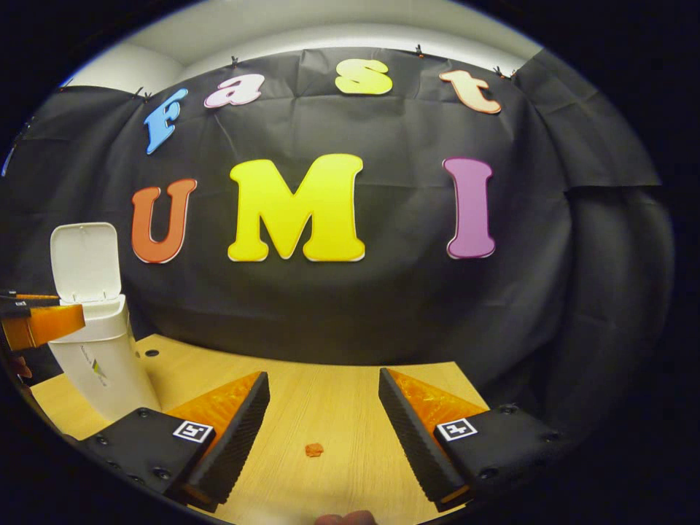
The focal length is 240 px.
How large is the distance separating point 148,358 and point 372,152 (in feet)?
3.17

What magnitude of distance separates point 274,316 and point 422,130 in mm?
729

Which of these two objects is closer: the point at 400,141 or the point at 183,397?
the point at 183,397

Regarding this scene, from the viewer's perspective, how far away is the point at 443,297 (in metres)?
0.57

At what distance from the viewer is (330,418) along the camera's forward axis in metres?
0.40

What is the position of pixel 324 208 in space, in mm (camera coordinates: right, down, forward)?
(-58, -147, 540)

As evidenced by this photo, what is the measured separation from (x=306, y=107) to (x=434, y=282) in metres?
0.69

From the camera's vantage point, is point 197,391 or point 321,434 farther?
point 197,391

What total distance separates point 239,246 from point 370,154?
0.44 meters

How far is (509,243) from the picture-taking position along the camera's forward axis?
54.8cm

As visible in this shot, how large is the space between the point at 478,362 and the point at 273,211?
2.624ft

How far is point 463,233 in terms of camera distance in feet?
1.76

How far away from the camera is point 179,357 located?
1.729ft

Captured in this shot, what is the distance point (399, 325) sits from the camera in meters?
0.59

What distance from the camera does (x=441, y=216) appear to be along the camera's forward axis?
1.749ft

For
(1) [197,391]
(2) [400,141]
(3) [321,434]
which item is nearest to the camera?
(3) [321,434]

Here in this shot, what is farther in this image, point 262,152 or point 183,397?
point 262,152

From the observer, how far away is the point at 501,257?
550mm

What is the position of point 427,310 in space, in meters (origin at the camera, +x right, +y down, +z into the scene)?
(0.207, 0.140, 0.578)

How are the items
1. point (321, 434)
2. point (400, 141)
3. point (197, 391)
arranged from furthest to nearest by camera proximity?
1. point (400, 141)
2. point (197, 391)
3. point (321, 434)

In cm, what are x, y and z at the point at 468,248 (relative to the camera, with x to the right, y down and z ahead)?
(30.3, -4.3, 54.0)

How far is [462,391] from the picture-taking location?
46.9 cm

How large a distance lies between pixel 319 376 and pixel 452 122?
3.129 feet
